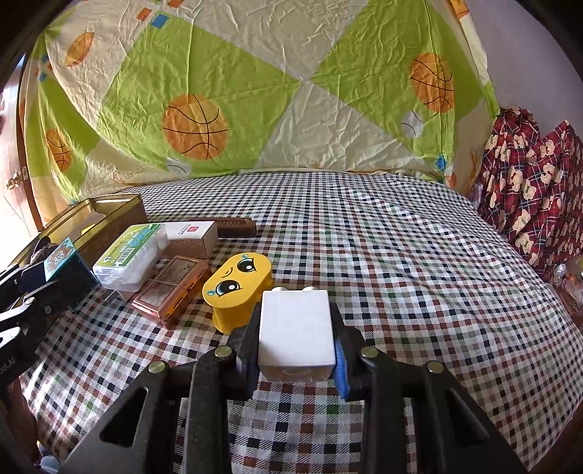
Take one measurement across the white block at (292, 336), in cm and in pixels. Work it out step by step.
Actual size ≈ 3.1 cm
Endpoints: (259, 337), (333, 335)
Size in pixels = √((333 − 259)² + (337 − 335)²) = 74 px
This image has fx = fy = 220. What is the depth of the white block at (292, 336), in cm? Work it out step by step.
Depth = focal length × actual size / size in pixels = 220 × 3.1 / 74 = 9.2 cm
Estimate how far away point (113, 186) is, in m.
0.46
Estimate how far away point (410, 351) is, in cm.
13.1
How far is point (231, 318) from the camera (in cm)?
13.8
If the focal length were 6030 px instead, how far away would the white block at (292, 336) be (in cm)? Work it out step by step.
Depth = focal length × actual size / size in pixels = 6030 × 3.1 / 74 = 252.6 cm
